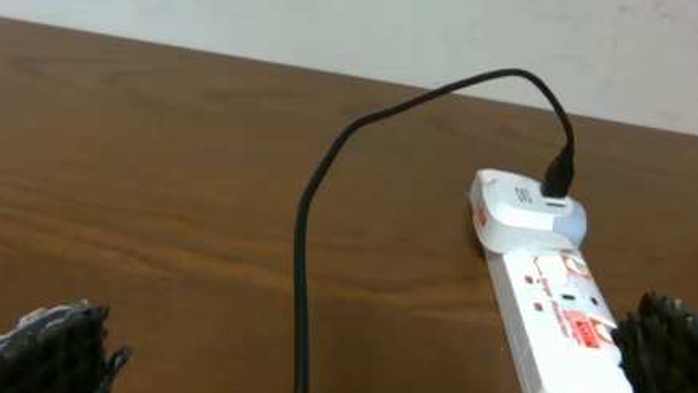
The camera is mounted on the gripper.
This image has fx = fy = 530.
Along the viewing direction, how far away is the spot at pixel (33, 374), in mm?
77 mm or so.
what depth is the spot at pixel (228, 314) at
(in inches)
It's roughly 11.8 in from the lens.
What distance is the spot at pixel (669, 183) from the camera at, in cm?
It's 52.5 cm away.
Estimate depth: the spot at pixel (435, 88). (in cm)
Around 61.8 cm.
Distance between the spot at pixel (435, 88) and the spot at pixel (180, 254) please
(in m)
Somewhere around 0.391 m.
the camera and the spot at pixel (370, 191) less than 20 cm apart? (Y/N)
N
